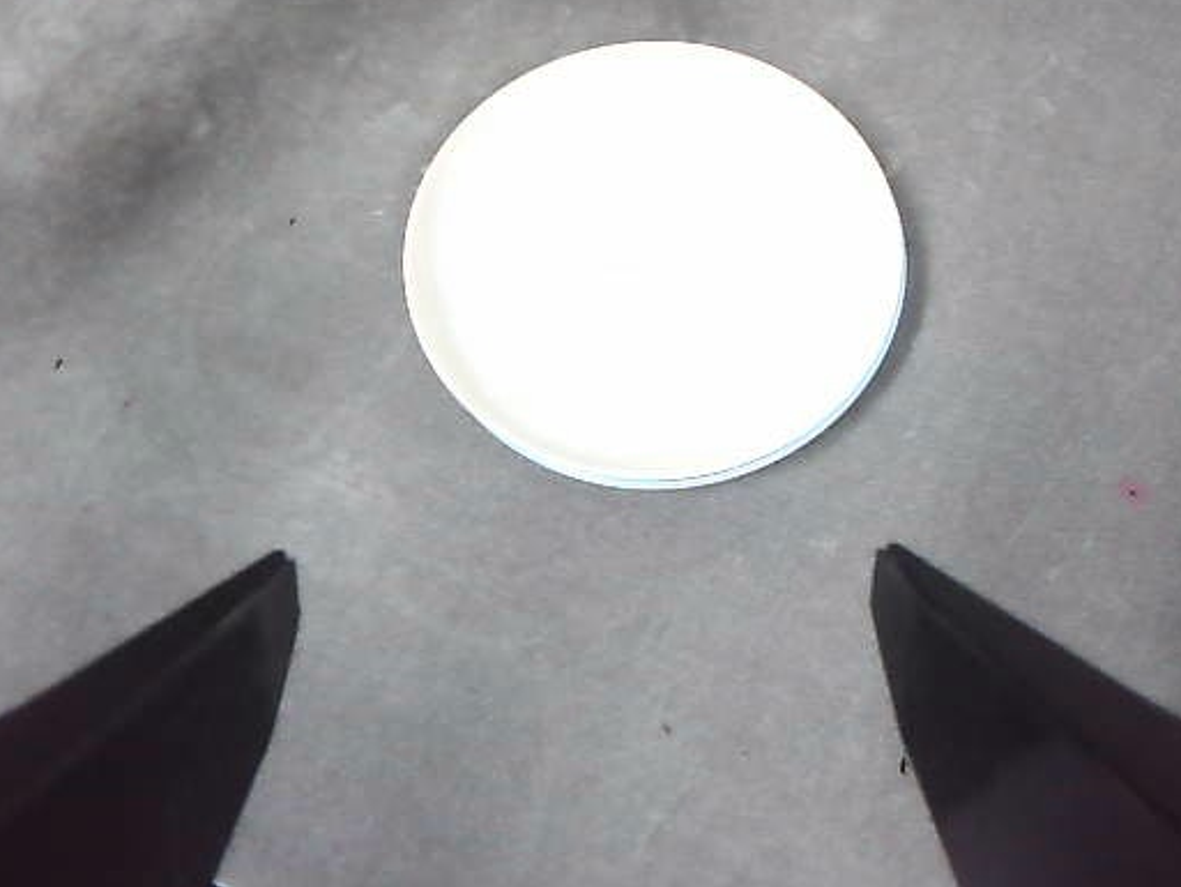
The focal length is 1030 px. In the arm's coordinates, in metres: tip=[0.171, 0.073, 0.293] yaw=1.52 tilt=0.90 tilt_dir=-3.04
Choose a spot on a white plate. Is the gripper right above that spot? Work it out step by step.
White plate: pixel (654, 243)
Where the gripper would land: (728, 810)
Gap right in the picture ≈ -0.017 m
Gap up in the picture ≈ 0.225 m
Picture right, in the arm's axes = (cos(yaw), sin(yaw)) = (cos(1.52), sin(1.52)) = (0.051, 0.999)
Picture up, in the arm's axes = (-sin(yaw), cos(yaw)) = (-0.999, 0.051)
Move = gap right × picture right + gap up × picture up = -0.017 × (0.051, 0.999) + 0.225 × (-0.999, 0.051) = (-0.226, -0.006) m
New position = tip + move = (0.171, 0.073) + (-0.226, -0.006) = (-0.055, 0.067) m
Length of the move = √((-0.226)² + (-0.006)²) = 0.226 m
Lined up (within 0.02 m)? 0.226 ≥ 0.02, so no
